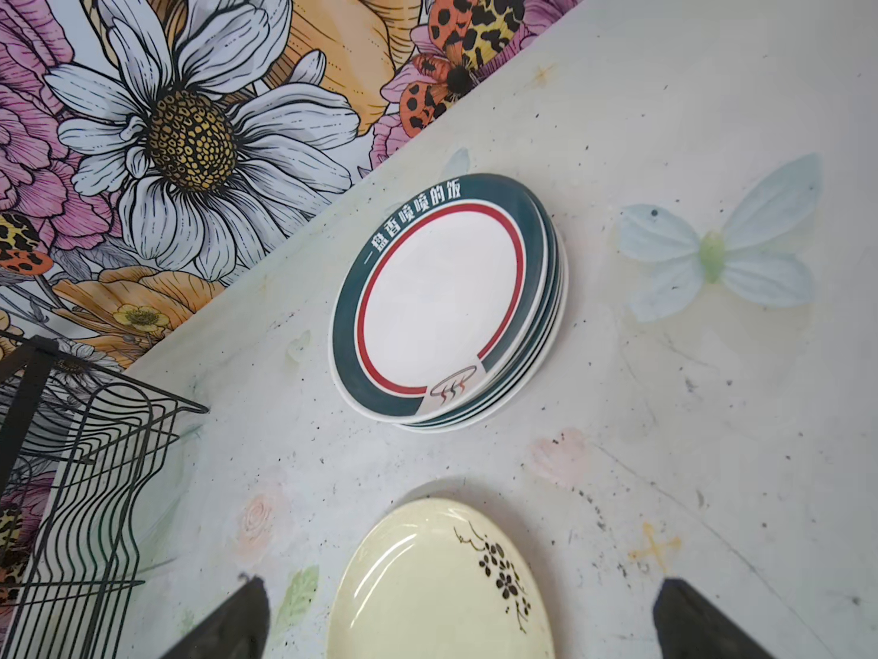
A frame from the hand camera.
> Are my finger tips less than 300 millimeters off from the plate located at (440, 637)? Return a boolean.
true
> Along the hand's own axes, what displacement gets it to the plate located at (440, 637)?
11 millimeters to the left, then 144 millimeters down, then 82 millimeters forward
